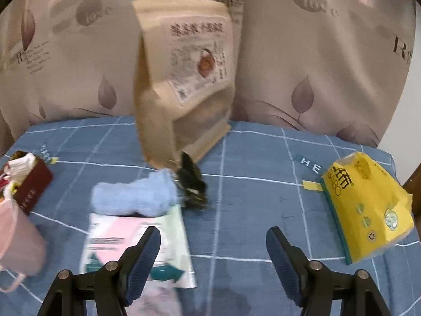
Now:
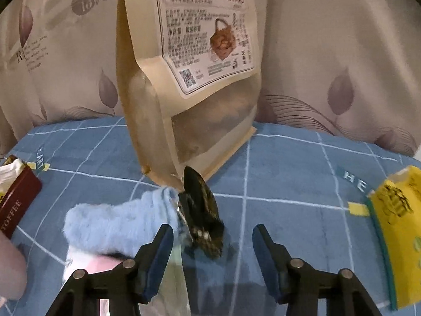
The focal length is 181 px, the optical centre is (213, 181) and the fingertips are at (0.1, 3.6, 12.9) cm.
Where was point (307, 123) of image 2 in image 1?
[274, 120]
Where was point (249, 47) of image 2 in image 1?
[225, 66]
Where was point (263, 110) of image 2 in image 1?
[236, 111]
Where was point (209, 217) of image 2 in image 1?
[198, 181]
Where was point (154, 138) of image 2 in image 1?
[157, 136]
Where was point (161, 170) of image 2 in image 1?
[159, 158]
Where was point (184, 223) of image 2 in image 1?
[181, 189]
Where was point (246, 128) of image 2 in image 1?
[222, 126]
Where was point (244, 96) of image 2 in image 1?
[221, 103]
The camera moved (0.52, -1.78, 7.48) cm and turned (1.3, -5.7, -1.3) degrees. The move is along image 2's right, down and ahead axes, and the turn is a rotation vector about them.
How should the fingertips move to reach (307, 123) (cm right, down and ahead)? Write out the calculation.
In image 1: (274, 120)
Lens distortion: too large to triangulate
Depth by eye ≈ 28.4 cm
Right of the camera ≈ 17.1 cm
Down from the camera ≈ -10.6 cm
Offset = (right, down, depth) - fingertips = (17.1, -10.6, 28.4) - (0.1, 3.6, 12.9) = (17.0, -14.2, 15.5) cm
Would closing now pinch that exact spot? no
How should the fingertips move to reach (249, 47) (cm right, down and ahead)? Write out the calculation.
In image 1: (225, 66)
Lens distortion: too large to triangulate
Depth by eye ≈ 16.8 cm
Right of the camera ≈ 4.3 cm
Down from the camera ≈ -15.8 cm
Offset = (right, down, depth) - fingertips = (4.3, -15.8, 16.8) - (0.1, 3.6, 12.9) = (4.2, -19.4, 3.9) cm
Would closing now pinch that exact spot? no
